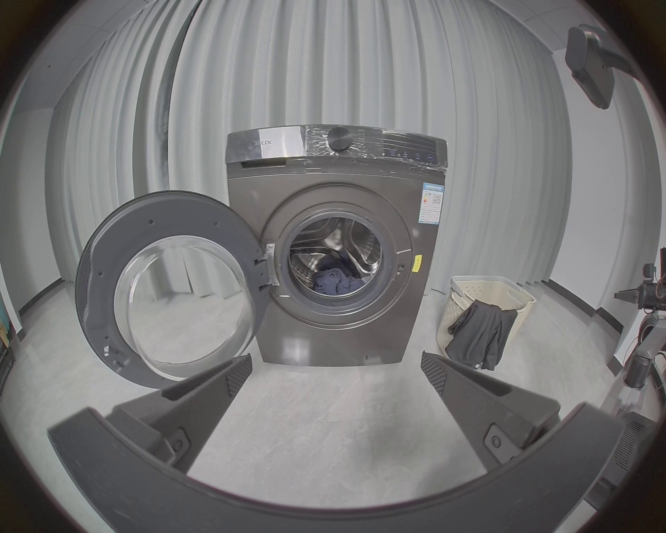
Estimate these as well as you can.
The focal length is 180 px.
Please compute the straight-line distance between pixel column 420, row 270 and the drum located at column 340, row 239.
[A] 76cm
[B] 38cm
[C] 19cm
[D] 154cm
B
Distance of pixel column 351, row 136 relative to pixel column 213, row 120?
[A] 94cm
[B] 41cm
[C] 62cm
A
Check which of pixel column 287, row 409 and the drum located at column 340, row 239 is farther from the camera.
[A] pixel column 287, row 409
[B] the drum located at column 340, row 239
B
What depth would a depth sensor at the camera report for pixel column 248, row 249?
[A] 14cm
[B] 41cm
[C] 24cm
B
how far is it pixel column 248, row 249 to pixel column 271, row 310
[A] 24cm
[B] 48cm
A
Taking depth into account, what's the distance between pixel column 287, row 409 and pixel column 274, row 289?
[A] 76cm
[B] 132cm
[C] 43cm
C
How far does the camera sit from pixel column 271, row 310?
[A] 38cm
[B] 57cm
B
